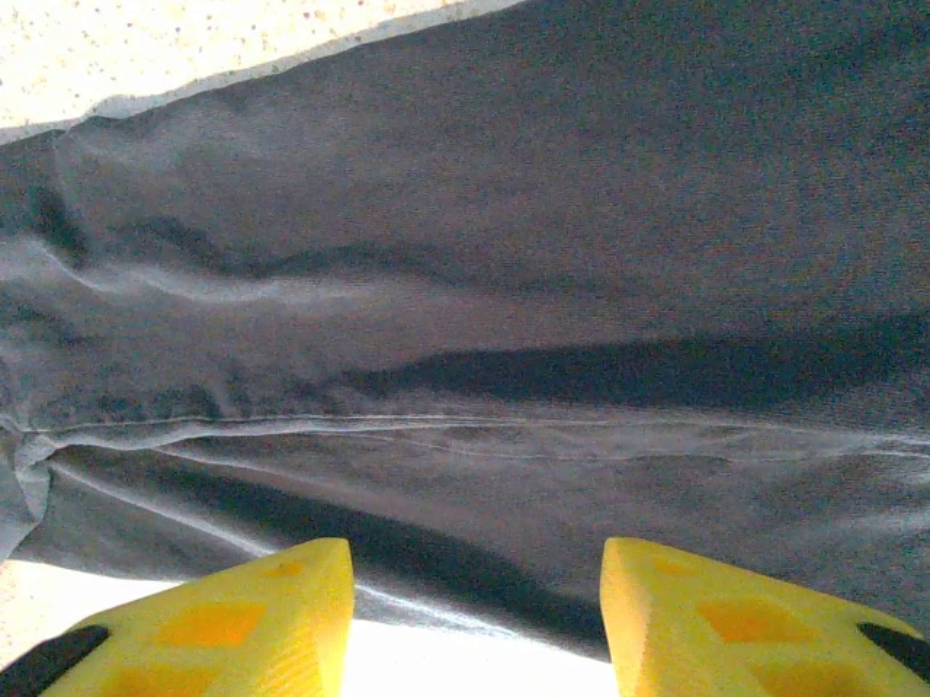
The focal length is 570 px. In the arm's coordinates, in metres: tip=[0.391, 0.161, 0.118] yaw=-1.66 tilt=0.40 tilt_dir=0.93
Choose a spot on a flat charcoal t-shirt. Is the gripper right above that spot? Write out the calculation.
Flat charcoal t-shirt: pixel (480, 320)
Going straight down, the gripper lands at: (579, 387)
Offset right in the picture ~ -0.035 m
Offset up in the picture ~ 0.020 m
Picture right, in the arm's axes = (cos(yaw), sin(yaw)) = (cos(-1.66), sin(-1.66)) = (-0.089, -0.996)
Picture up, in the arm's axes = (-sin(yaw), cos(yaw)) = (0.996, -0.089)
Move = offset right * picture right + offset up * picture up = -0.035 * (-0.089, -0.996) + 0.020 * (0.996, -0.089) = (0.023, 0.033) m
Target = tip + move = (0.391, 0.161) + (0.023, 0.033) = (0.414, 0.194) m
Length of the move = sqrt(0.023**2 + 0.033**2) = 0.040 m
Lined up (within 0.02 m)? 0.040 >= 0.02, so no
